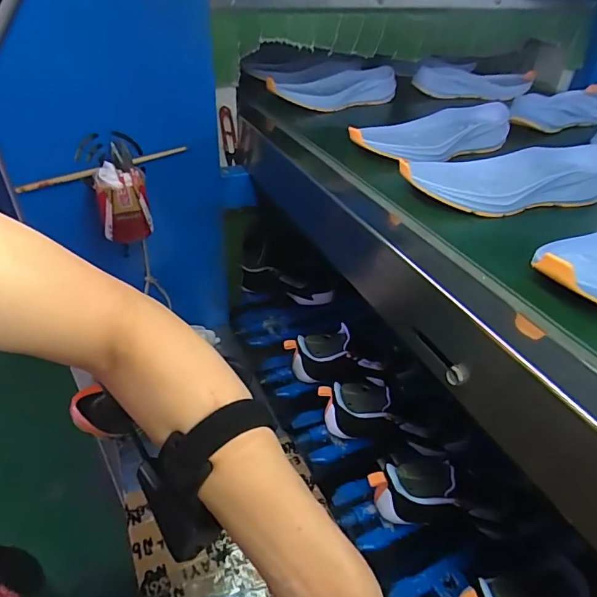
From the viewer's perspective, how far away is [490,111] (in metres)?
0.628

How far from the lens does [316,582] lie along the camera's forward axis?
9.60 inches

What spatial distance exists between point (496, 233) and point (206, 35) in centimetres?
47.8

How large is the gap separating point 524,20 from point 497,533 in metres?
0.846

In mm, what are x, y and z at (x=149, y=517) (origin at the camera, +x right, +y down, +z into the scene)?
(-190, 279, 575)

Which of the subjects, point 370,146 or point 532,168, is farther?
point 370,146

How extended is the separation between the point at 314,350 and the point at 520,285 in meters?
0.437

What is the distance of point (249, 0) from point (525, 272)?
0.529 m

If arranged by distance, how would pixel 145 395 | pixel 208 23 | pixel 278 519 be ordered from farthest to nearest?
pixel 208 23 → pixel 145 395 → pixel 278 519

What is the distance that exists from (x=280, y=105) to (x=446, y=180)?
1.261 ft

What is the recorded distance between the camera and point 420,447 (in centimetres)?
68.9

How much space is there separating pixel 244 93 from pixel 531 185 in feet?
1.791

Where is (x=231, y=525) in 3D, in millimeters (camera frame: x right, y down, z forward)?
(-40, 136, 270)

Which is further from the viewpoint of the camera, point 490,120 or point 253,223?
point 253,223

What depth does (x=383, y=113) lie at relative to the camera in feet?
2.666

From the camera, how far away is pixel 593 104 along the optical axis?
0.753 metres

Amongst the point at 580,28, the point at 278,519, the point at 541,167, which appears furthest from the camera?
the point at 580,28

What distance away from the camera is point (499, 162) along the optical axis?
51.9 centimetres

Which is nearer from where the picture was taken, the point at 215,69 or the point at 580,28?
the point at 215,69

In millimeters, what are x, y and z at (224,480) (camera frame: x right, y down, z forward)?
(-44, 109, 271)

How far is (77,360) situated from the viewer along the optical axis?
29.0 centimetres

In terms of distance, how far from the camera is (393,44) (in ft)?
2.558

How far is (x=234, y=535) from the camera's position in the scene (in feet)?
0.891
